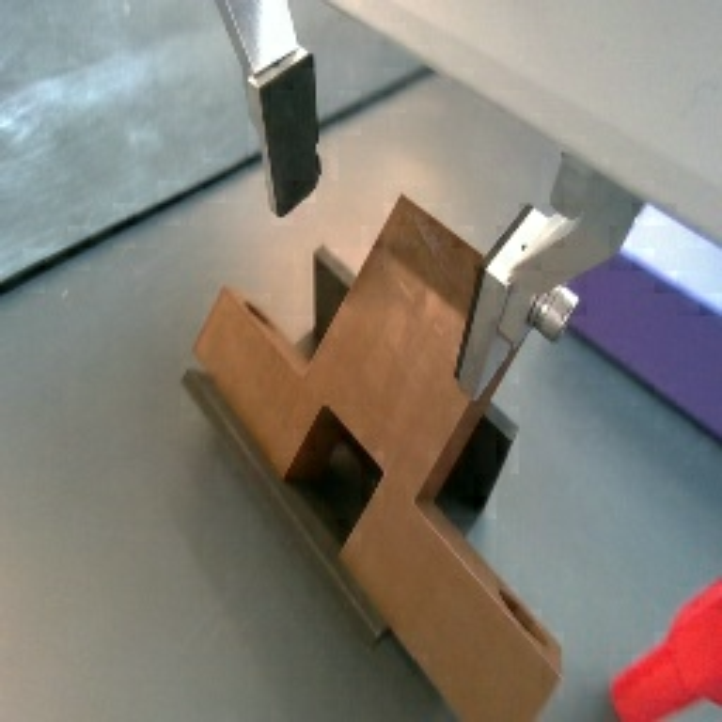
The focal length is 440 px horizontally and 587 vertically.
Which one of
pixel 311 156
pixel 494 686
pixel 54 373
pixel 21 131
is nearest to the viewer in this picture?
pixel 494 686

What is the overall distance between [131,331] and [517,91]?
248 mm

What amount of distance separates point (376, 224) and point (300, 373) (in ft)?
0.55

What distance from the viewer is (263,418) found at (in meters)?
0.19

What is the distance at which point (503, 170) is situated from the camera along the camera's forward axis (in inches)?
14.97

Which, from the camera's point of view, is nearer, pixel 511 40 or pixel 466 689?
pixel 511 40

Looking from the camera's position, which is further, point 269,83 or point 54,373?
point 54,373

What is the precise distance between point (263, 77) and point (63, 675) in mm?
181

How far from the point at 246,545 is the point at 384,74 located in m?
0.37

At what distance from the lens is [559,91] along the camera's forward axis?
66mm

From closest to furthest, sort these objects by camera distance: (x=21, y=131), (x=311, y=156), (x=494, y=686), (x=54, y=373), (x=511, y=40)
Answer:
(x=511, y=40) < (x=494, y=686) < (x=311, y=156) < (x=54, y=373) < (x=21, y=131)

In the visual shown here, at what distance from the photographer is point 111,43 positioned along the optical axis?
1.001 feet

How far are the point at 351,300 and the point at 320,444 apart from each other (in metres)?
0.05

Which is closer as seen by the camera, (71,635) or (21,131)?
(71,635)

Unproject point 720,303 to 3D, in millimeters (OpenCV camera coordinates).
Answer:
(184, -22, 218)

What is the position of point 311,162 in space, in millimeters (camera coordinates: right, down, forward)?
(-15, -56, 164)

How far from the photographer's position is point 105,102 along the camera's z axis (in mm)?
301

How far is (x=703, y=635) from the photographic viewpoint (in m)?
0.13

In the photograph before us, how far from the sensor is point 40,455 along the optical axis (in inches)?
8.49

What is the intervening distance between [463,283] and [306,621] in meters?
0.12

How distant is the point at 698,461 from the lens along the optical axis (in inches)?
9.28

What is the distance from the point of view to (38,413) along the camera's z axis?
22.8 cm

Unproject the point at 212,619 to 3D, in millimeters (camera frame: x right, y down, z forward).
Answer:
(-58, 81, 182)
